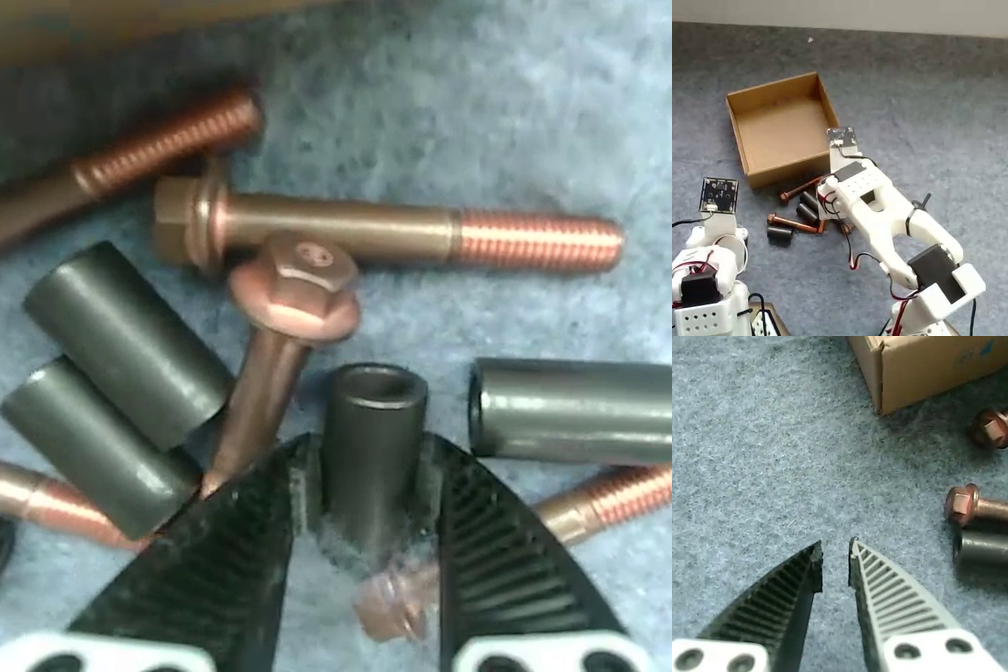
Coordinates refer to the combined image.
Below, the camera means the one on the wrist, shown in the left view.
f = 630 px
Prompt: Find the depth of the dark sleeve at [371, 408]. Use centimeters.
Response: 10.1 centimeters

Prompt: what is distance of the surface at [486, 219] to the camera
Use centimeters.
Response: 10.3 centimeters

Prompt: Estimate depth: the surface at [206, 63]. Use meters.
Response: 0.102 meters

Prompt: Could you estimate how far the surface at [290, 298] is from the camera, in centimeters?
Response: 10.0 centimeters

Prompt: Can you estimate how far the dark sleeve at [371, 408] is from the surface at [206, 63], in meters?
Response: 0.061 meters

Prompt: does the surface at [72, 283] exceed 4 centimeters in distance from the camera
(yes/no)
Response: Yes

